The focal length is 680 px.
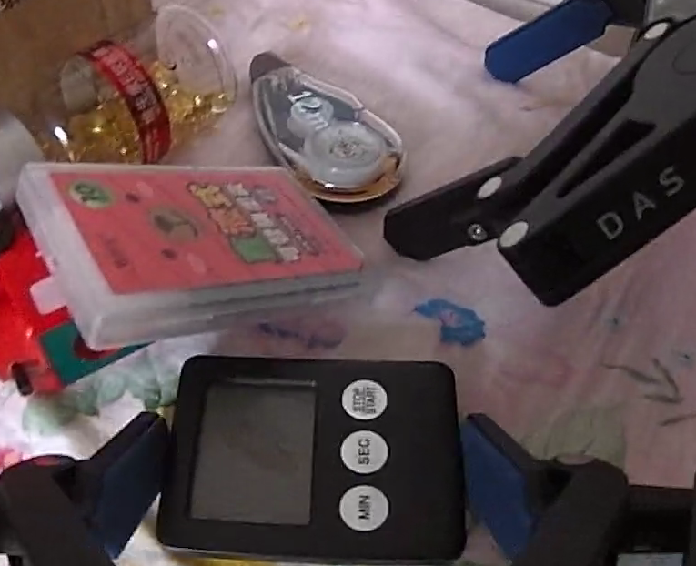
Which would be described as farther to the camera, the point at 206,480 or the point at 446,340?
the point at 446,340

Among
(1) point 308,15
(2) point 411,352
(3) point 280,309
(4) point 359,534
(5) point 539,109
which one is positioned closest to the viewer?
(4) point 359,534

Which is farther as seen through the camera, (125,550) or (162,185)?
(162,185)

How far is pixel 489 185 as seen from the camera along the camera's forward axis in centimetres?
16.7

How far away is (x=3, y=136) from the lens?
0.174m

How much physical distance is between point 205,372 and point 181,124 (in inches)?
3.78

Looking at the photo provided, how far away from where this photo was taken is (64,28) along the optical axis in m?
0.206

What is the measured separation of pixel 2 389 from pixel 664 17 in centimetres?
20.7

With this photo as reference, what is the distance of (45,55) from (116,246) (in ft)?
0.343

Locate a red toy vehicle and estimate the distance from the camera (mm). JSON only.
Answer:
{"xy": [5, 292], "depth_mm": 163}

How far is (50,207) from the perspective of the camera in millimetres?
146

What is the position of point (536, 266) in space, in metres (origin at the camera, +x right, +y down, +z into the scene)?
(0.041, -0.003, 0.142)

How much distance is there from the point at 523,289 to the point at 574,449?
5.4 centimetres

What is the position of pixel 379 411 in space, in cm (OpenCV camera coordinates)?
(0.7, 2.9, 15.3)

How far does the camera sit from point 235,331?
18.4 centimetres

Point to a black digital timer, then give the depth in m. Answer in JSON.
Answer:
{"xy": [310, 459], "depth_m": 0.146}

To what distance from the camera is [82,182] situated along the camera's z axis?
157mm

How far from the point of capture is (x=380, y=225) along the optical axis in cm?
21.5

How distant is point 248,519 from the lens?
0.138 m
